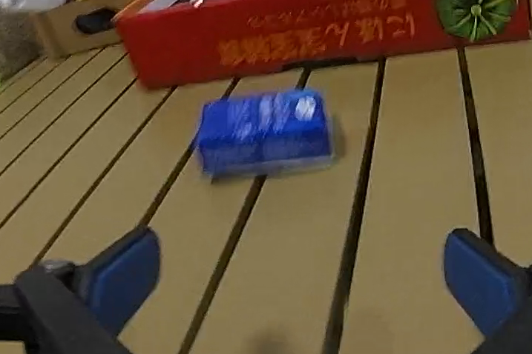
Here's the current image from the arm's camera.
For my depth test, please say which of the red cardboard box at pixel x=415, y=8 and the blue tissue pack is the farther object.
The red cardboard box.
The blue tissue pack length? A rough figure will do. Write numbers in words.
Seventy-two millimetres.
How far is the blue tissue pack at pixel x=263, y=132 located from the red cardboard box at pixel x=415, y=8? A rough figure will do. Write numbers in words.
One hundred fifty-two millimetres.
